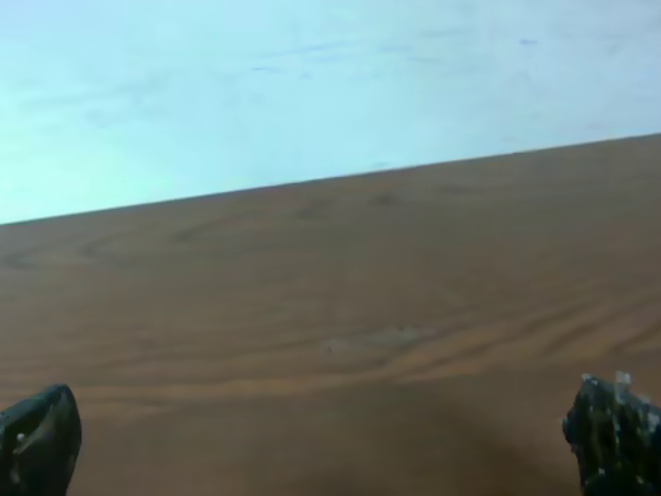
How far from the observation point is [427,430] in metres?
0.28

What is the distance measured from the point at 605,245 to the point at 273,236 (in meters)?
0.30

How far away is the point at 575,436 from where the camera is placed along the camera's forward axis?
0.10m

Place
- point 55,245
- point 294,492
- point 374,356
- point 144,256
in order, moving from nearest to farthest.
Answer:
point 294,492 → point 374,356 → point 144,256 → point 55,245

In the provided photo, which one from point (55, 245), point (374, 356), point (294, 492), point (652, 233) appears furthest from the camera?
point (55, 245)

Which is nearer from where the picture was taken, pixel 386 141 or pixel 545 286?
pixel 545 286

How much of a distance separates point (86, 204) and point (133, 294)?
9.53 inches

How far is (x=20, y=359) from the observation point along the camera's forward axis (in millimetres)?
376

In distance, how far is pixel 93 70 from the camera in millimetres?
534

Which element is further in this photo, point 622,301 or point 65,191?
point 65,191

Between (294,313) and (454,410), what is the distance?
146mm

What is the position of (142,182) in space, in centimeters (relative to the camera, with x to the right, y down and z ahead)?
(-23.3, -8.2, 60.3)

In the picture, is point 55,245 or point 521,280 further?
point 55,245

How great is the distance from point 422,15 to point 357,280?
0.31 meters

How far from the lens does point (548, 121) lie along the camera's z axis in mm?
600

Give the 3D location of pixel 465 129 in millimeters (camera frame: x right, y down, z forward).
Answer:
(162, -143, 598)

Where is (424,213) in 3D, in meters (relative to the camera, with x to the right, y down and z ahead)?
(0.094, -0.034, 0.499)

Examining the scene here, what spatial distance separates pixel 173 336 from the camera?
37.8 centimetres

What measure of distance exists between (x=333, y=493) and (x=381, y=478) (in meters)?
0.03

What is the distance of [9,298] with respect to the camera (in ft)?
1.49

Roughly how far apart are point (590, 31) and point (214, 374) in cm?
53.8

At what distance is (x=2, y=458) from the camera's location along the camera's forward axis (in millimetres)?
71

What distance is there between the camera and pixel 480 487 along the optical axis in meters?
0.25
